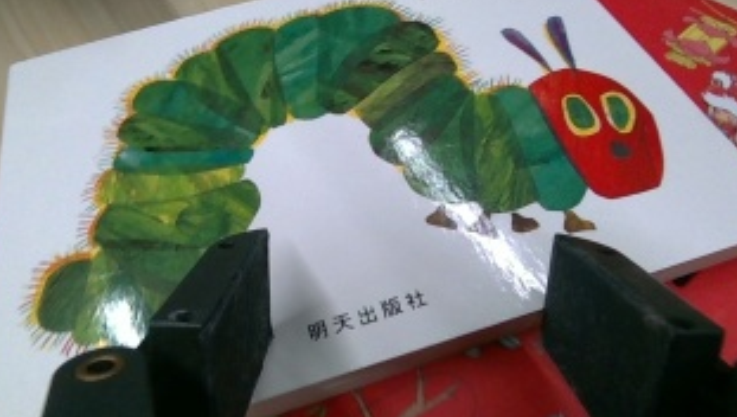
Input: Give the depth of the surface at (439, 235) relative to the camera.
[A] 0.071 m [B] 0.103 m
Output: [B]
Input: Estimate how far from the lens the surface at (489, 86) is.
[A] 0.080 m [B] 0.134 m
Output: [B]
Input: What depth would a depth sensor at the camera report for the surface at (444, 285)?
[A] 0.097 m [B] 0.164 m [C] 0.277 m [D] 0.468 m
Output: [A]
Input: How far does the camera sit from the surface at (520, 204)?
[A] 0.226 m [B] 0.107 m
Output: [B]
